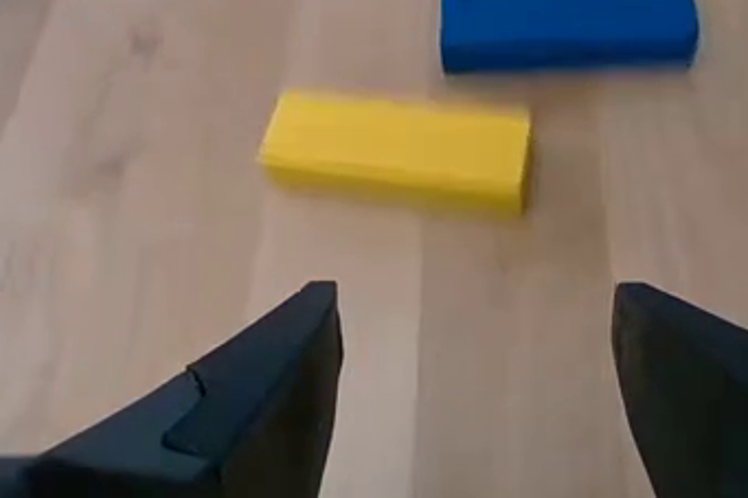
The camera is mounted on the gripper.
Q: so is the short yellow rectangular block at (395, 150) left of the tool tip or what
True or false?
A: true
Q: How far is the blue rectangular block at (567, 25) from where the fingertips are, in centimetres? A rough figure will do. Don't use digits.
A: twelve centimetres
Q: How far must the end effector move forward until its tips are level with the short yellow rectangular block at (395, 150), in centimetres? A rough figure will do. Don't use digits.
A: nine centimetres
